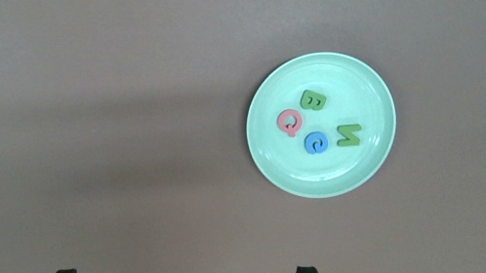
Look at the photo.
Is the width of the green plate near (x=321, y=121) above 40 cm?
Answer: no
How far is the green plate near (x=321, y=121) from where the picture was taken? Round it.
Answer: Looks like 52 cm.
